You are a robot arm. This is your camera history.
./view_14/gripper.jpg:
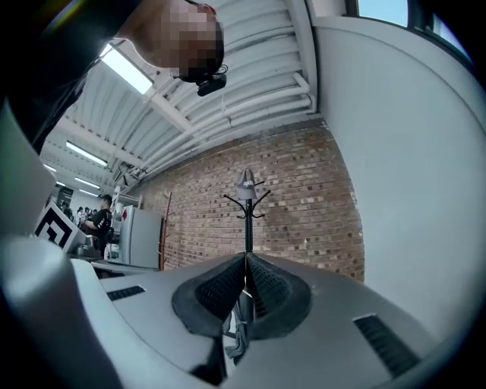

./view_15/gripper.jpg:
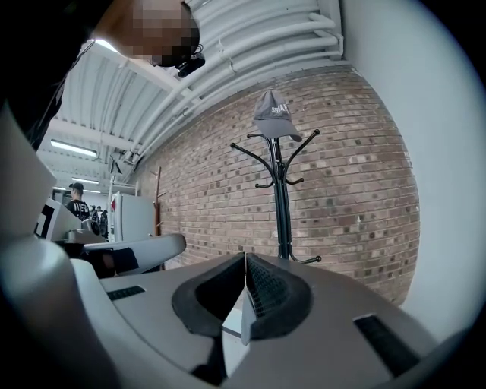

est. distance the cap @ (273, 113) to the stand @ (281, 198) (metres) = 0.31
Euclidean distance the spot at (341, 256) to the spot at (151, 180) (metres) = 2.74
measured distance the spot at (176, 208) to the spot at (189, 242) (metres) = 0.45
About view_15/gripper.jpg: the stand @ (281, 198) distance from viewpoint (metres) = 0.45
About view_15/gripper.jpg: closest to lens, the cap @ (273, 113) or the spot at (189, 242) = cap @ (273, 113)
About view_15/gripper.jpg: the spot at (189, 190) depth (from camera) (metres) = 1.19
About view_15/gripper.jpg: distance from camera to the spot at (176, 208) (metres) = 1.28
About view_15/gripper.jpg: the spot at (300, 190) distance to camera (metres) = 0.69
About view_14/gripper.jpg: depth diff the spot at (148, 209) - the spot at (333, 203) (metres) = 1.26
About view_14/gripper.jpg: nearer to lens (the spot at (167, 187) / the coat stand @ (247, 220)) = coat stand @ (247, 220)
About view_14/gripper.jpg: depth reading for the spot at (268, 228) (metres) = 1.09
